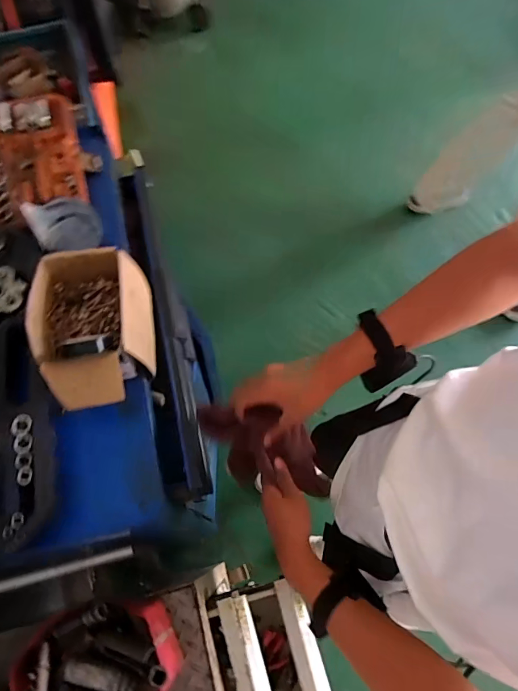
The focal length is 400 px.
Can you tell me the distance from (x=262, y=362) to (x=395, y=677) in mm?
1349

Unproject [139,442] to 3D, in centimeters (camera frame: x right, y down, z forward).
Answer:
(-16.3, 13.4, 52.2)

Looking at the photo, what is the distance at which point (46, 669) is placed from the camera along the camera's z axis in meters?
0.47

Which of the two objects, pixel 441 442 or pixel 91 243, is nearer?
pixel 441 442

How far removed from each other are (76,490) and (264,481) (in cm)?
24.2

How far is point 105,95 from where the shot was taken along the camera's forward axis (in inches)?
75.35

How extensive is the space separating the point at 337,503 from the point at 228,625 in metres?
0.28

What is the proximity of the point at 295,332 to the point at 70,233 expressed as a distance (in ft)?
3.99

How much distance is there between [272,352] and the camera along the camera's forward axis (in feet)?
5.54

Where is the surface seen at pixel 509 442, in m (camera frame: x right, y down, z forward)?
(0.183, 0.074, 0.295)

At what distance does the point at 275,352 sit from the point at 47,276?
1.21 meters

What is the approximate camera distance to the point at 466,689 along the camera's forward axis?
0.32 m

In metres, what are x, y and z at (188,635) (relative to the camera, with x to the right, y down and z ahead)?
(-0.103, 0.425, 0.520)

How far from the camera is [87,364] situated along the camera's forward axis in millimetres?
479

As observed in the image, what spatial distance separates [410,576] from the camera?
35.6 cm

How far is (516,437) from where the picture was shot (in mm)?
293

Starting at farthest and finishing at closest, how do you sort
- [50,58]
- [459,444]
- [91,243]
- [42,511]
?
[50,58] → [91,243] → [42,511] → [459,444]

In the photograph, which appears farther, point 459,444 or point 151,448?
point 151,448

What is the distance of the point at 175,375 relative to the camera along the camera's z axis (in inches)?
24.02

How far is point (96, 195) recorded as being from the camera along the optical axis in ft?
2.52

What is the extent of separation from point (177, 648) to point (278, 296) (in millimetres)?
1432

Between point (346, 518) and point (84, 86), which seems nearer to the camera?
point (346, 518)

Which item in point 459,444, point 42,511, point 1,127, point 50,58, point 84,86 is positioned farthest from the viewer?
point 84,86
